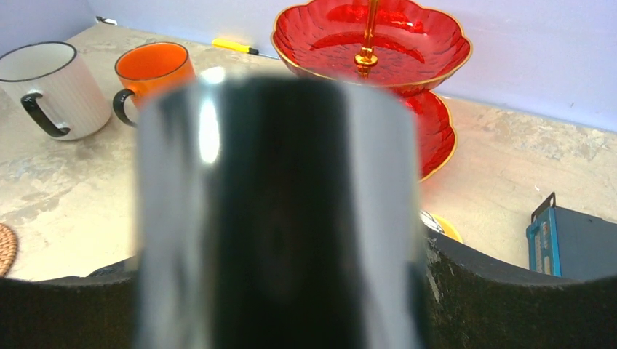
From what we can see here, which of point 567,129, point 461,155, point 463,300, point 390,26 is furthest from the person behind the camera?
point 567,129

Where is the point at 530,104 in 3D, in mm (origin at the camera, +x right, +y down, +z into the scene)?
(330, -116, 479)

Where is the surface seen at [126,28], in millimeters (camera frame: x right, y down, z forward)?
(-374, -302, 623)

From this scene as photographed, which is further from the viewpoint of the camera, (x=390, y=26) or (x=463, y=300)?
(x=390, y=26)

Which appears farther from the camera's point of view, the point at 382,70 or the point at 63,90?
the point at 63,90

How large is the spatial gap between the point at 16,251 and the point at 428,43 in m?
0.471

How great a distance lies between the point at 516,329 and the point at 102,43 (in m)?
0.740

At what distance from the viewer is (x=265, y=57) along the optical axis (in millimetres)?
552

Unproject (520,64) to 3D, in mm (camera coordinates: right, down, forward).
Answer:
(294, -165, 446)

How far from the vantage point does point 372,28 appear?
1.061ft

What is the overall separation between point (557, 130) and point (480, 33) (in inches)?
6.79

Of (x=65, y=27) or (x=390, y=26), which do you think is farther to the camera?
(x=65, y=27)

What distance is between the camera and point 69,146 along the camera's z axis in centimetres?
41.2

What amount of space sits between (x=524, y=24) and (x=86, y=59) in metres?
0.692

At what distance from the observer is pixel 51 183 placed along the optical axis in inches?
14.66

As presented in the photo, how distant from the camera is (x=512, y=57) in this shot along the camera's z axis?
0.445m

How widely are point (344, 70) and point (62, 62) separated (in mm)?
366

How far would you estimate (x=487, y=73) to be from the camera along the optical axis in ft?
1.546

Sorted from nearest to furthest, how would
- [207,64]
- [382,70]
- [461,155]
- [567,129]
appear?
1. [382,70]
2. [461,155]
3. [567,129]
4. [207,64]

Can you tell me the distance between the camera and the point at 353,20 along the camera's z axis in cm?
34.9

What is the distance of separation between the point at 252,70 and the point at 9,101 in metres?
0.367

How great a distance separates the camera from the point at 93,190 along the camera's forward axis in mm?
366

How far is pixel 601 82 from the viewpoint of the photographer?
16.79 inches
